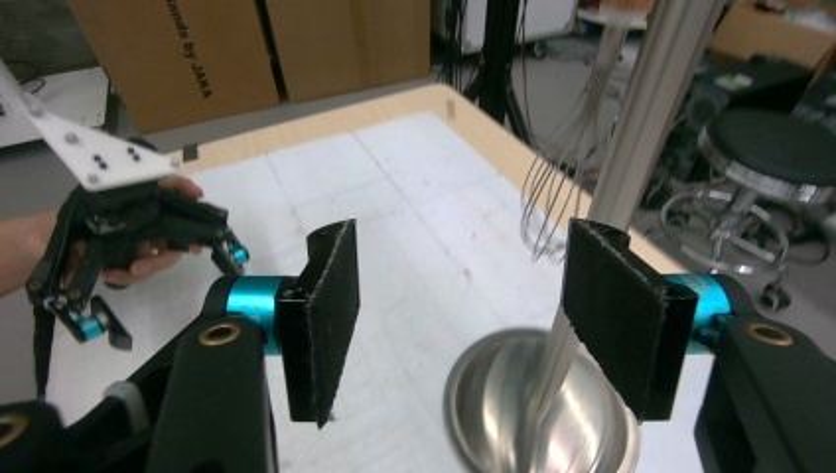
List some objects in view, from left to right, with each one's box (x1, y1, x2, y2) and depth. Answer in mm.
cardboard box: [67, 0, 278, 132], 1744 mm
cardboard box: [266, 0, 430, 101], 1945 mm
metal bowl: [444, 329, 639, 473], 317 mm
black round stool: [661, 108, 836, 307], 946 mm
cardboard box: [708, 6, 836, 75], 2138 mm

